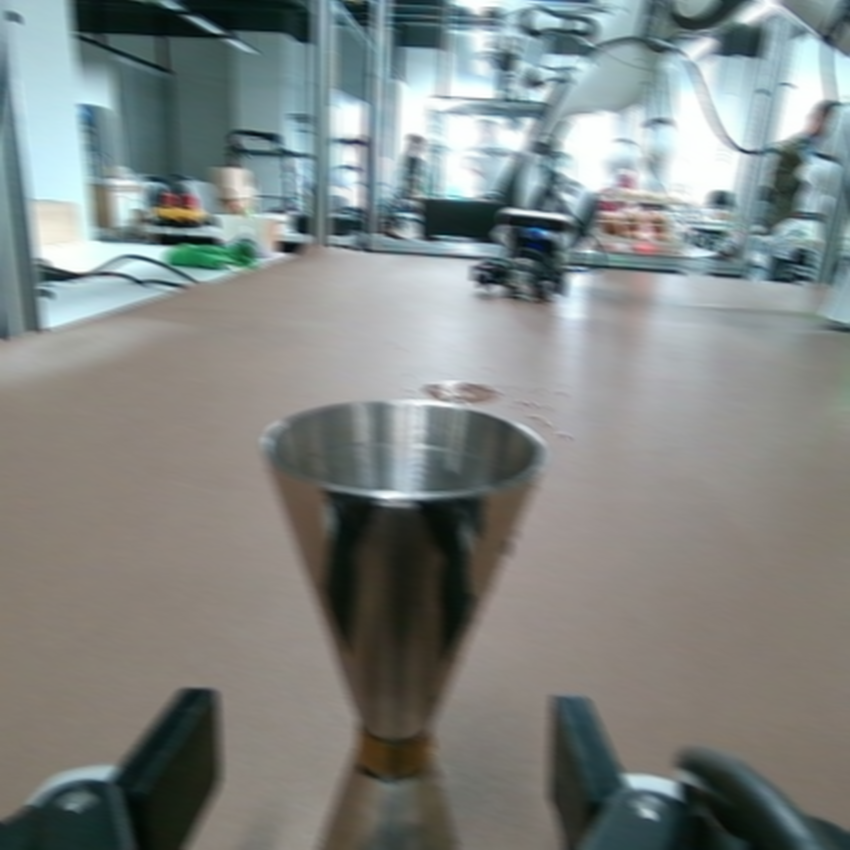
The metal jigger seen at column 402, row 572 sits 0.070 metres from the gripper's fingertips.
